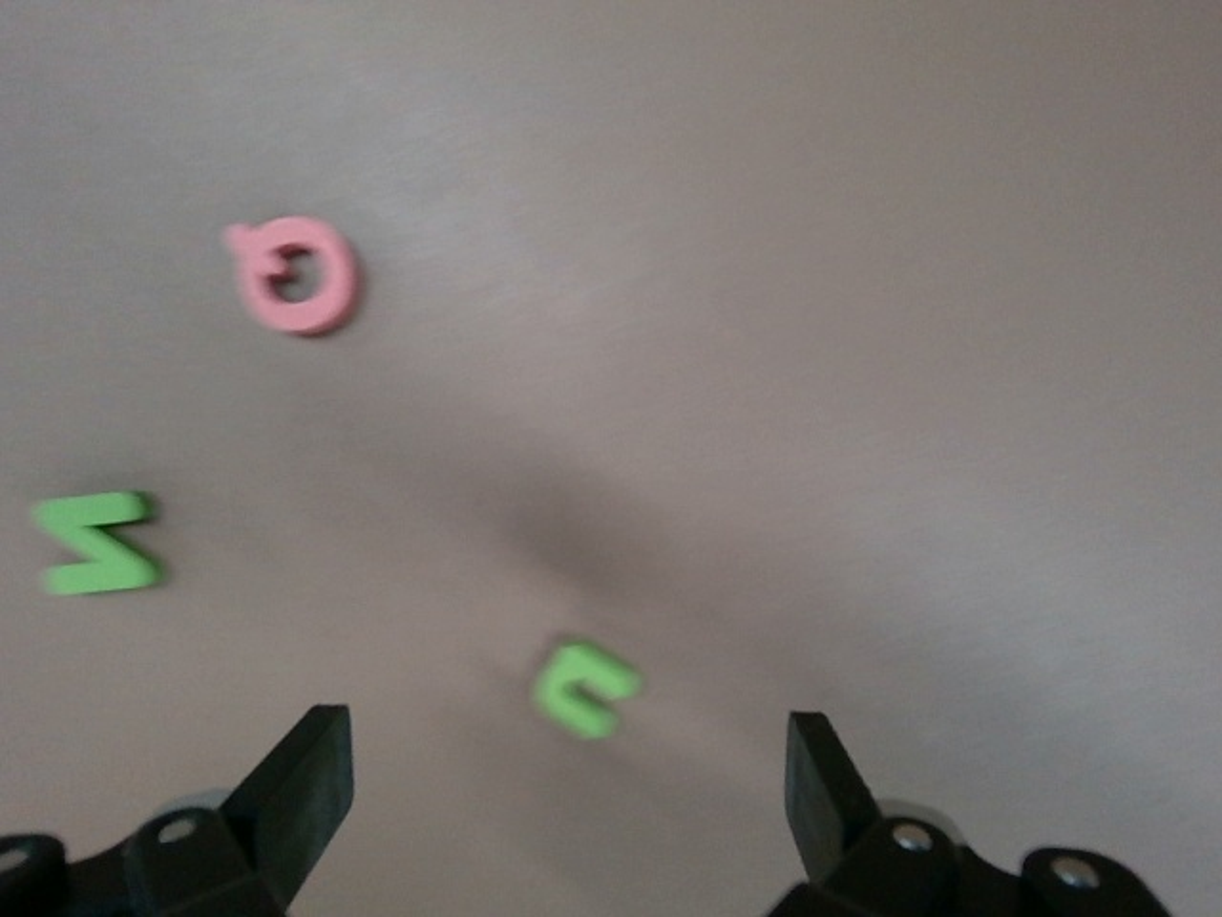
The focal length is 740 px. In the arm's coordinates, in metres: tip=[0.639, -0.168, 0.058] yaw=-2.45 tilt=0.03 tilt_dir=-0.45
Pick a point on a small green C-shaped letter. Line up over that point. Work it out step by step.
Small green C-shaped letter: pixel (583, 684)
Spot straight below the gripper: (585, 660)
Offset right in the picture ≈ -0.001 m
Offset up in the picture ≈ -0.009 m
Picture right, in the arm's axes = (cos(yaw), sin(yaw)) = (cos(-2.45), sin(-2.45)) = (-0.770, -0.638)
Picture up, in the arm's axes = (-sin(yaw), cos(yaw)) = (0.638, -0.770)
Move = offset right × picture right + offset up × picture up = -0.001 × (-0.770, -0.638) + (-0.009) × (0.638, -0.770) = (-0.005, 0.008) m
New position = tip + move = (0.639, -0.168) + (-0.005, 0.008) = (0.634, -0.160) m
Distance to move = √((-0.005)² + 0.008²) = 0.009 m
Lined up before the move (within 0.02 m)? 0.009 < 0.02, so yes
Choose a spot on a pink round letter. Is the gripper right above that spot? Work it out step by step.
Pink round letter: pixel (296, 277)
Spot straight below the gripper: (585, 660)
Offset right in the picture ≈ -0.085 m
Offset up in the picture ≈ 0.117 m
Picture right, in the arm's axes = (cos(yaw), sin(yaw)) = (cos(-2.45), sin(-2.45)) = (-0.770, -0.638)
Picture up, in the arm's axes = (-sin(yaw), cos(yaw)) = (0.638, -0.770)
Move = offset right × picture right + offset up × picture up = -0.085 × (-0.770, -0.638) + 0.117 × (0.638, -0.770) = (0.140, -0.036) m
New position = tip + move = (0.639, -0.168) + (0.140, -0.036) = (0.779, -0.204) m
Distance to move = √(0.140² + (-0.036)²) = 0.145 m
Lined up (within 0.02 m)? 0.145 ≥ 0.02, so no
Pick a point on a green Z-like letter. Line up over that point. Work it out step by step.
Green Z-like letter: pixel (96, 543)
Spot straight below the gripper: (585, 660)
Offset right in the picture ≈ -0.149 m
Offset up in the picture ≈ 0.039 m
Picture right, in the arm's axes = (cos(yaw), sin(yaw)) = (cos(-2.45), sin(-2.45)) = (-0.770, -0.638)
Picture up, in the arm's axes = (-sin(yaw), cos(yaw)) = (0.638, -0.770)
Move = offset right × picture right + offset up × picture up = -0.149 × (-0.770, -0.638) + 0.039 × (0.638, -0.770) = (0.140, 0.065) m
New position = tip + move = (0.639, -0.168) + (0.140, 0.065) = (0.779, -0.103) m
Distance to move = √(0.140² + 0.065²) = 0.154 m
Lined up before the move (within 0.02 m)? 0.154 ≥ 0.02, so no
